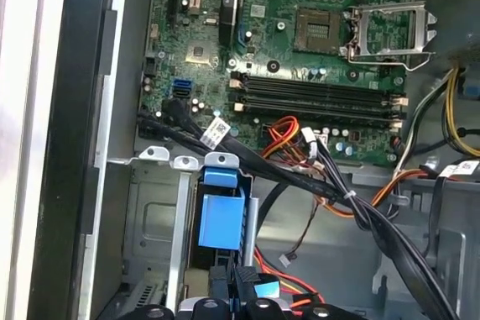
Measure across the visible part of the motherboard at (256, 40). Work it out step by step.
Physical size ≈ 23.8 cm
Endpoints: (149, 27), (407, 59)
Size in the image = √((407 - 149)² + (59 - 27)²) = 260 px
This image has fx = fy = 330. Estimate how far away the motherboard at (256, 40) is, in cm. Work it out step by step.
Depth = focal length · physical size / size in the image = 330 · 23.8 / 260 = 30.2 cm
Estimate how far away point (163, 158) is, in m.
0.167
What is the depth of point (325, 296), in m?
0.323
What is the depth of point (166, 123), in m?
0.295
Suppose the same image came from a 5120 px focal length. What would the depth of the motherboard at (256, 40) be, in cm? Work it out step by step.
Depth = focal length · physical size / size in the image = 5120 · 23.8 / 260 = 468.7 cm
